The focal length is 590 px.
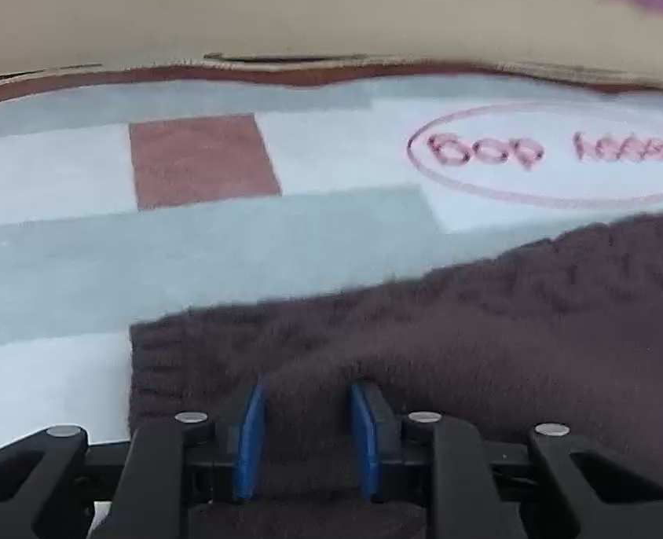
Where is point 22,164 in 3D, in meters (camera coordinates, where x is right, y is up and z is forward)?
(-0.161, 0.055, 0.274)

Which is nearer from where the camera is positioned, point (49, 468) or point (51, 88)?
point (49, 468)

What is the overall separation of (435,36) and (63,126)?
23.9 centimetres

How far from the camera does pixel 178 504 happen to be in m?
0.074

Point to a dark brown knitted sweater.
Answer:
[609, 335]

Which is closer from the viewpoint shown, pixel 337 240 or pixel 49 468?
pixel 49 468

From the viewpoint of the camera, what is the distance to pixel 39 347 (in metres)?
0.217

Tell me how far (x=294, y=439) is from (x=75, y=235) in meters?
0.164

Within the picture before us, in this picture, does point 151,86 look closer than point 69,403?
No

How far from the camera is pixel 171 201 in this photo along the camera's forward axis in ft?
0.933

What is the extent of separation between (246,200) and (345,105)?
108mm

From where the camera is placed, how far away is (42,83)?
0.301 m

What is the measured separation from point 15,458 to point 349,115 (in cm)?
30.9

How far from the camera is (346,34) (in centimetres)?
33.9

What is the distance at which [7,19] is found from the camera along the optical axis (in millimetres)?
252

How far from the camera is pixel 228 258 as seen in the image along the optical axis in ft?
0.890

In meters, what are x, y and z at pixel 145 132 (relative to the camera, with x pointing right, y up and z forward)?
(-0.103, 0.077, 0.310)

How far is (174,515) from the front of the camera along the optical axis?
0.071 meters
